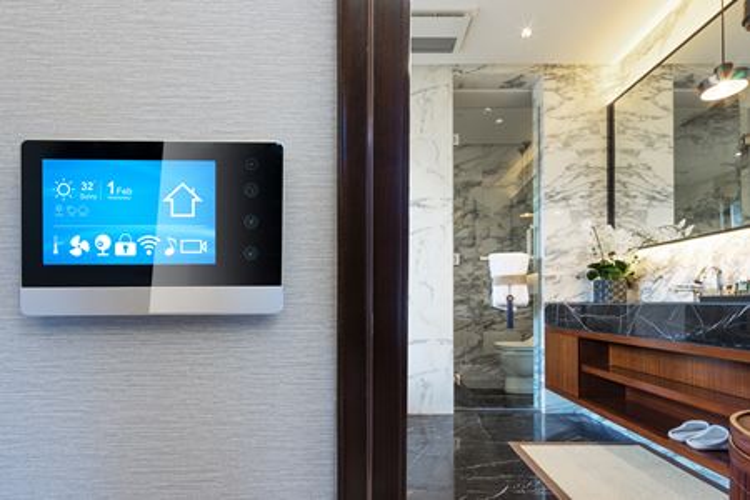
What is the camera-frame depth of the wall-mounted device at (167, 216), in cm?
32.3
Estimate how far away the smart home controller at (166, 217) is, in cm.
32.3
